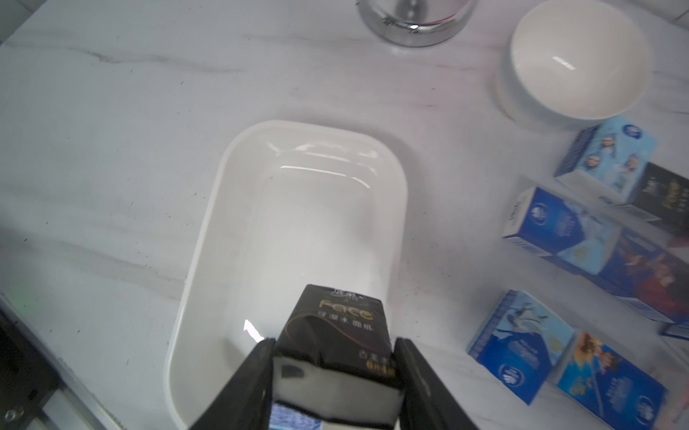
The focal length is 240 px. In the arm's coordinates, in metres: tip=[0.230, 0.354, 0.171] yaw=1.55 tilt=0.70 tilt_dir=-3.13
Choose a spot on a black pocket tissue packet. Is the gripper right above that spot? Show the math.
Black pocket tissue packet: pixel (335, 323)
Spot straight below the gripper: (337, 352)
Error right in the image ≈ 0.000 m
Error up in the image ≈ 0.010 m
Image right, in the arm's axes = (cos(yaw), sin(yaw)) = (cos(1.55), sin(1.55)) = (0.021, 1.000)
Image up, in the arm's axes = (-sin(yaw), cos(yaw)) = (-1.000, 0.021)
Move = error right * image right + error up * image up = 0.000 * (0.021, 1.000) + 0.010 * (-1.000, 0.021) = (-0.010, 0.000) m
New position = tip + move = (0.230, 0.354) + (-0.010, 0.000) = (0.220, 0.354) m
Length of the move = sqrt((-0.010)^2 + 0.000^2) = 0.010 m
Lined up (within 0.02 m)? 0.010 < 0.02, so yes
